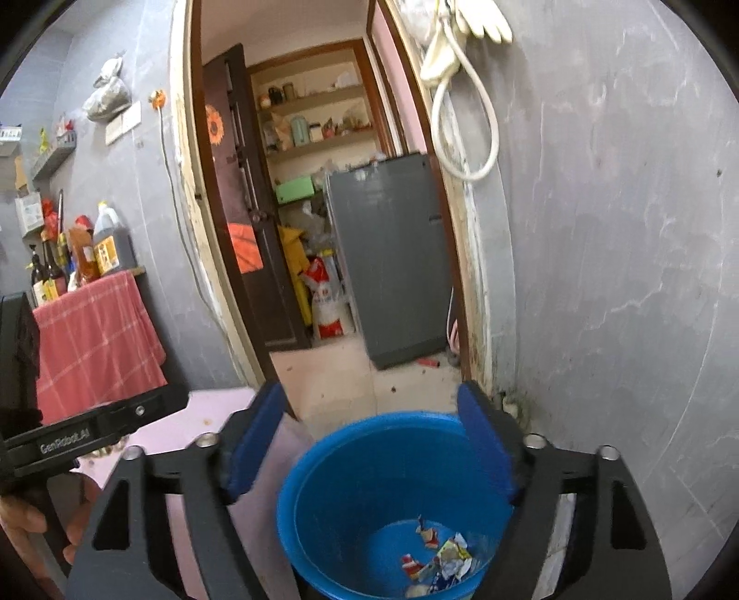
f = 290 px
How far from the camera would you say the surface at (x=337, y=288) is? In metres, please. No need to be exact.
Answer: 1.67
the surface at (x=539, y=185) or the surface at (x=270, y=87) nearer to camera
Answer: surface at (x=539, y=185)
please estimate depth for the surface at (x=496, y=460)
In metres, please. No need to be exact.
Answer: 0.08
